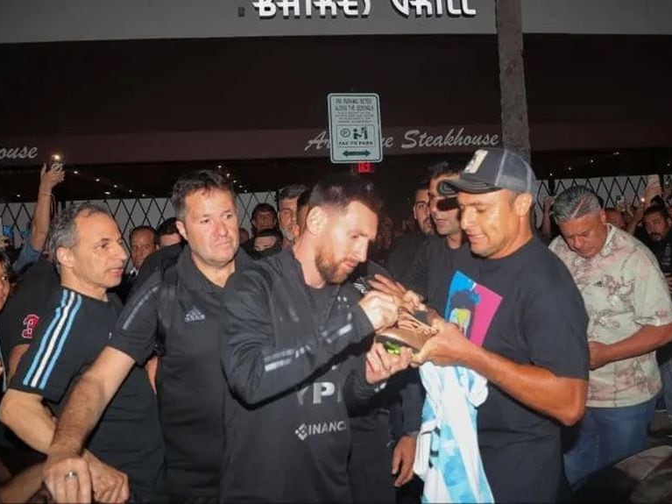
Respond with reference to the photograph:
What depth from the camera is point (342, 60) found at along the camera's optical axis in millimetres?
10010

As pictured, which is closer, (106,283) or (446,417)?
(446,417)

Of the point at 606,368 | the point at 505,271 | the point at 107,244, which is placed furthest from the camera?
the point at 606,368

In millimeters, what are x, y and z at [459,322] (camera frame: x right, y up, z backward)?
(522, -300, -2888)

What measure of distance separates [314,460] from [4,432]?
8.05ft

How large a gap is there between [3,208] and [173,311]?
11.1m

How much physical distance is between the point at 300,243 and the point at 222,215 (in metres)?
0.79

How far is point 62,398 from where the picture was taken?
317 cm

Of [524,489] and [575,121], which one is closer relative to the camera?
[524,489]

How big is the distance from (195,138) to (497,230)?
6.73 m

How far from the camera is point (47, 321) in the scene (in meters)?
3.18

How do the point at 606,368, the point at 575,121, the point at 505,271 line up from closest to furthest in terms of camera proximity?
1. the point at 505,271
2. the point at 606,368
3. the point at 575,121

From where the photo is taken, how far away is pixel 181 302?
10.1ft

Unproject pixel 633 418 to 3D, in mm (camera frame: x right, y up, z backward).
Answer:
(1863, -1045, -4228)

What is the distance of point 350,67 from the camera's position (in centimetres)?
988

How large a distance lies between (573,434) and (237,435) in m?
2.67

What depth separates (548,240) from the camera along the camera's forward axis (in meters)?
7.64

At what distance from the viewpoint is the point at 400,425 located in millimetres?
3867

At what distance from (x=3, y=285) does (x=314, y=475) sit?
2.60 m

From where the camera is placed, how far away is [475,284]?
2886 millimetres

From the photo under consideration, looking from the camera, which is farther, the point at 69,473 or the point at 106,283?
the point at 106,283

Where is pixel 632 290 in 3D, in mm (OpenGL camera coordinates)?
(1844, -240, -4198)

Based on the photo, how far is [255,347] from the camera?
2.39 meters
